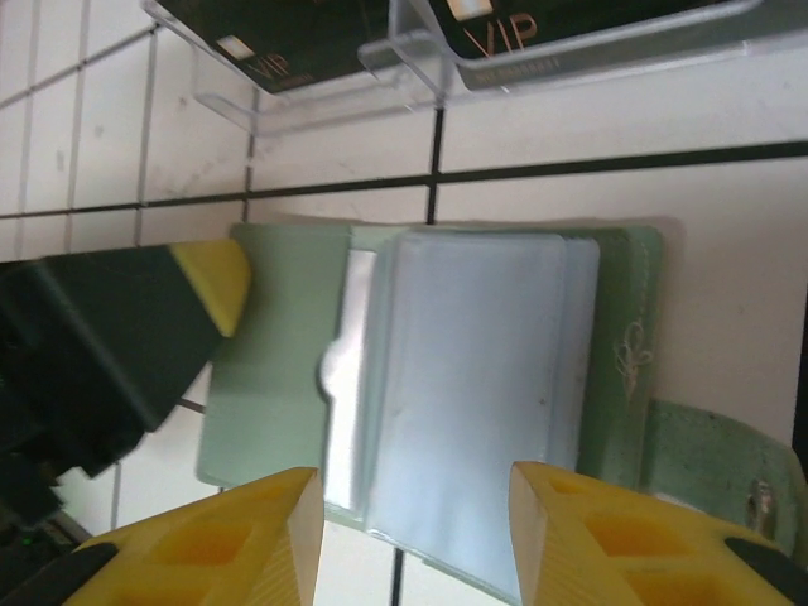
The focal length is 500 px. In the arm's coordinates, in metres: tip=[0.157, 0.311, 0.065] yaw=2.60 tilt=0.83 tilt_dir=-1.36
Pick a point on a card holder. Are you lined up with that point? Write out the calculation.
Card holder: pixel (493, 380)
Where the gripper would land if it went straight down: (530, 449)
Offset right in the picture: about -0.010 m
Offset up in the picture: about 0.019 m
Picture right, in the arm's axes = (cos(yaw), sin(yaw)) = (cos(2.60), sin(2.60)) = (-0.857, 0.516)
Picture up, in the arm's axes = (-sin(yaw), cos(yaw)) = (-0.516, -0.857)
Move = offset right * picture right + offset up * picture up = -0.010 * (-0.857, 0.516) + 0.019 * (-0.516, -0.857) = (-0.001, -0.021) m
New position = tip + move = (0.157, 0.311) + (-0.001, -0.021) = (0.156, 0.290) m
Length of the move = sqrt((-0.001)^2 + (-0.021)^2) = 0.021 m
Lined up (within 0.02 m)? 0.021 >= 0.02, so no
